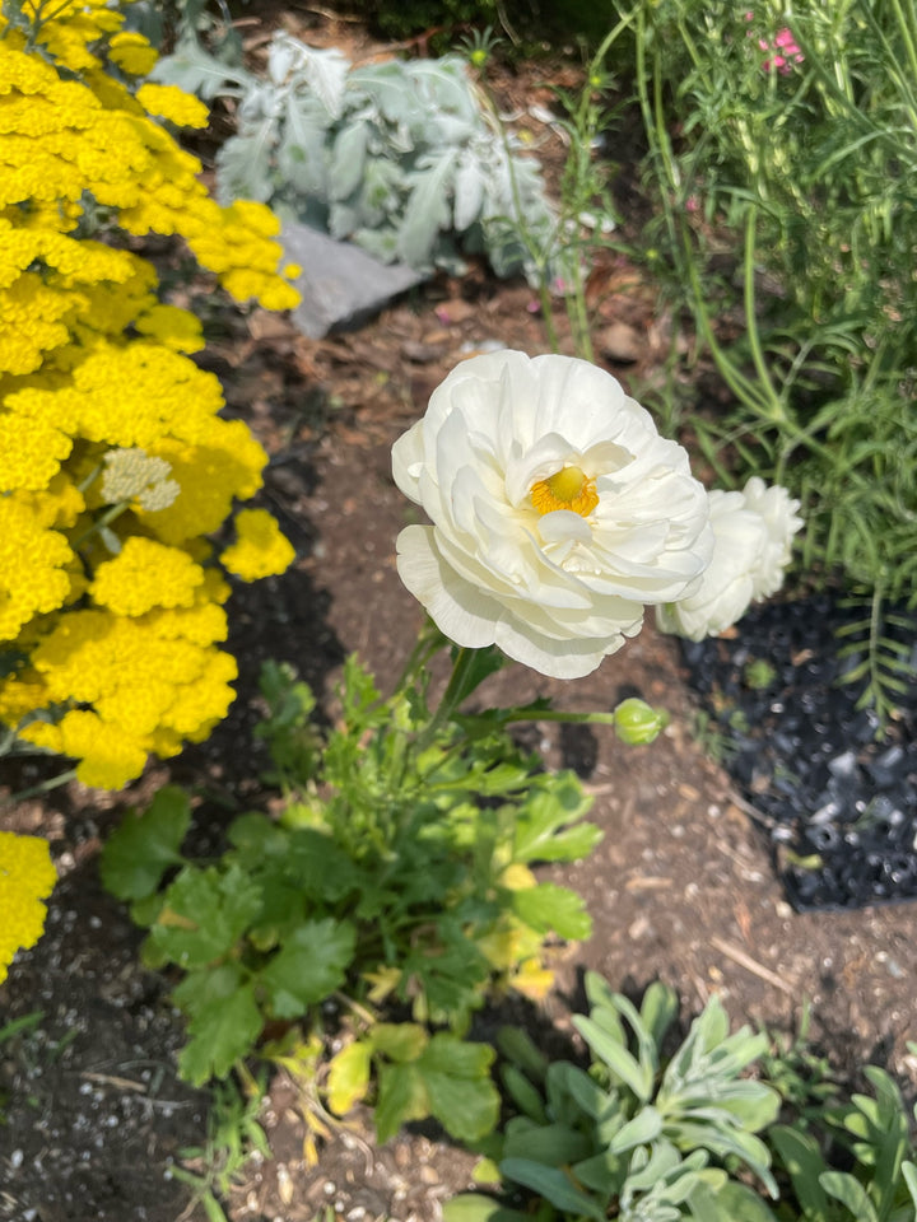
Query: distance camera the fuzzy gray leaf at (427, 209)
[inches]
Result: I'd estimate 30.9 inches.
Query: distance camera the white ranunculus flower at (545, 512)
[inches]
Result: I'd estimate 13.4 inches.
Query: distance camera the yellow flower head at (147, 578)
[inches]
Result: I'd estimate 17.4 inches.
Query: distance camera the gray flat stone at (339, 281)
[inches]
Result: I'd estimate 30.5 inches.
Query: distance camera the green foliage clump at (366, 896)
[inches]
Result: I'd estimate 20.0 inches.
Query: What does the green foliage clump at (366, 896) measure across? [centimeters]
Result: I'd say 23.4 centimeters.
